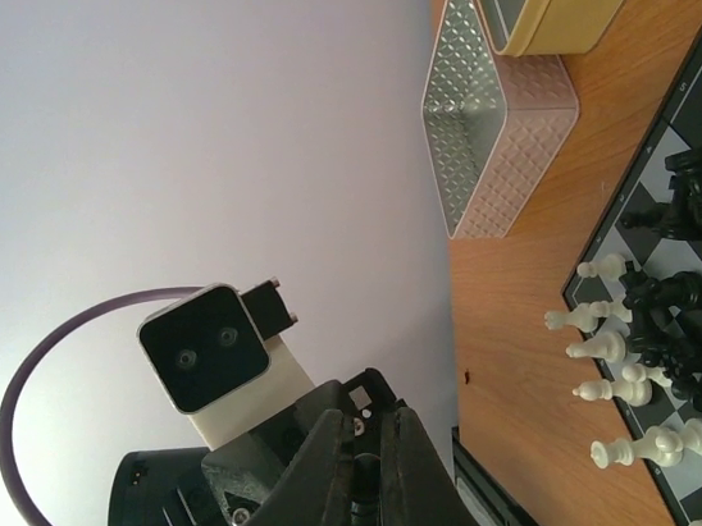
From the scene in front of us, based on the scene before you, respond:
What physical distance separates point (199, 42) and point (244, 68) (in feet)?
0.227

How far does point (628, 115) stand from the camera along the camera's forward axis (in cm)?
27.7

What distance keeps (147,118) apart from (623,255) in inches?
24.26

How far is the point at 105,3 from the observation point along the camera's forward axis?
67.3cm

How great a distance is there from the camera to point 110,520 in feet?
0.812

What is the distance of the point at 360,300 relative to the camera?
691mm

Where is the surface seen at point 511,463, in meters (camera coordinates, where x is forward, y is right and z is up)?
(0.482, 0.156, -0.195)

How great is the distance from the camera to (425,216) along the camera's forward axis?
2.292ft

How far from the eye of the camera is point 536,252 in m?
0.402

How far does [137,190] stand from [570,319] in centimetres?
57.5

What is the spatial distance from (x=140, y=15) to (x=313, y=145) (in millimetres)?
290

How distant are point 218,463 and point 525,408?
338mm

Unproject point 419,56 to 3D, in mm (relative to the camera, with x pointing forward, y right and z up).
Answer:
(703, 98, 292)

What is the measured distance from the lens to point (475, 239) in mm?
537

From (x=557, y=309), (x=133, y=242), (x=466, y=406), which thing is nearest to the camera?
(x=557, y=309)

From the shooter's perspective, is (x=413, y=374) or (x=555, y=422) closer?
(x=555, y=422)

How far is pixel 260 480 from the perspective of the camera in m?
0.149

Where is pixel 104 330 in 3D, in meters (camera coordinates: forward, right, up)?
(0.666, -0.324, -0.089)

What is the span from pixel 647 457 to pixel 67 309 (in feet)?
2.187

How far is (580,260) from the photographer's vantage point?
12.20 inches

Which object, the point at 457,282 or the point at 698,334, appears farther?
the point at 457,282

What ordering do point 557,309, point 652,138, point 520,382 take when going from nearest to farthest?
point 652,138, point 557,309, point 520,382

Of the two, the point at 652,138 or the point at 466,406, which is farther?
the point at 466,406
